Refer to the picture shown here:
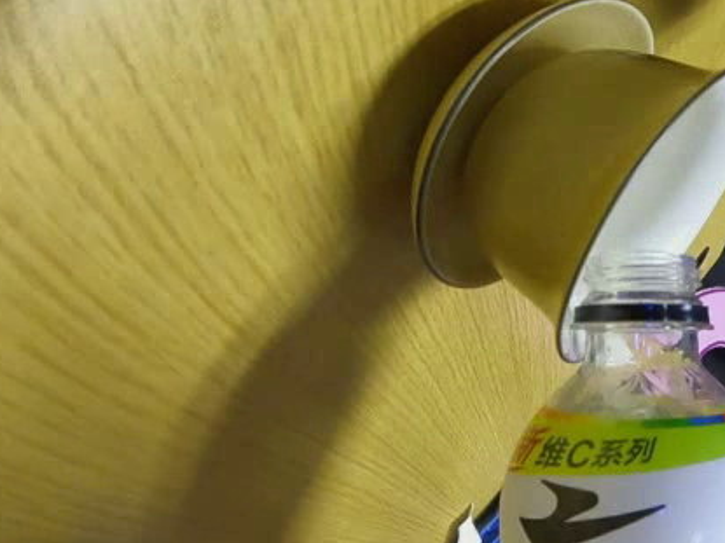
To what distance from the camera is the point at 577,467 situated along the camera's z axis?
0.091 meters

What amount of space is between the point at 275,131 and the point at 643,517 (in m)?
0.104

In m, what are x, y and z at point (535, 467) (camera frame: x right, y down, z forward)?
(0.032, 0.043, 0.098)

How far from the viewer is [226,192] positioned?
103 mm

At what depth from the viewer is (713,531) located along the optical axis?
0.076 meters

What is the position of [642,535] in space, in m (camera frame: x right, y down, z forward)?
(0.046, 0.053, 0.079)

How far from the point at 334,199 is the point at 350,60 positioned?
0.116 feet

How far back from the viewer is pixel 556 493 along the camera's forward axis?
91mm

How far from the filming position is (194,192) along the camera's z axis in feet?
0.323

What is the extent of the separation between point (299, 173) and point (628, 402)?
0.274 feet

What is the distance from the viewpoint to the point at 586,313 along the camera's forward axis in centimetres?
10.8

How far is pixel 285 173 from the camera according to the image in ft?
0.360

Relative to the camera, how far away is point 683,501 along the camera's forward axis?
0.079 meters

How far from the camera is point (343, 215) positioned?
0.429ft

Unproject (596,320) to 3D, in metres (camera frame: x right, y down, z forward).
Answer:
(0.048, 0.011, 0.106)
